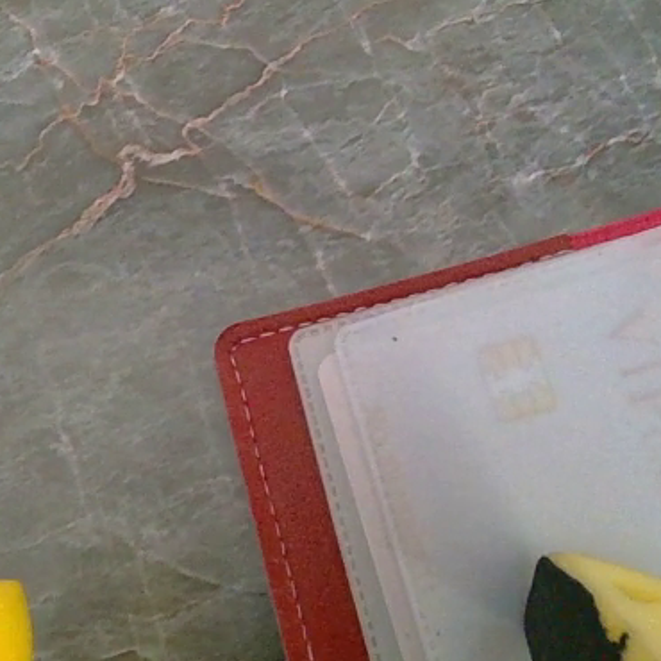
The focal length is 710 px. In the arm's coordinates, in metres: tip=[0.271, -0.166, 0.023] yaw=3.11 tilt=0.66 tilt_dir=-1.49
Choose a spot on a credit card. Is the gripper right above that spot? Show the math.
Credit card: pixel (563, 424)
Spot straight below the gripper: (285, 585)
Offset right in the image ≈ 0.040 m
Offset up in the image ≈ 0.022 m
Image right, in the arm's axes = (cos(yaw), sin(yaw)) = (cos(3.11), sin(3.11)) = (-1.000, 0.032)
Image up, in the arm's axes = (-sin(yaw), cos(yaw)) = (-0.032, -1.000)
Move = offset right · image right + offset up · image up = 0.040 · (-1.000, 0.032) + 0.022 · (-0.032, -1.000) = (-0.041, -0.021) m
New position = tip + move = (0.271, -0.166) + (-0.041, -0.021) = (0.230, -0.187) m
Distance to move = √((-0.041)² + (-0.021)²) = 0.046 m
Lined up (within 0.02 m)? 0.046 ≥ 0.02, so no
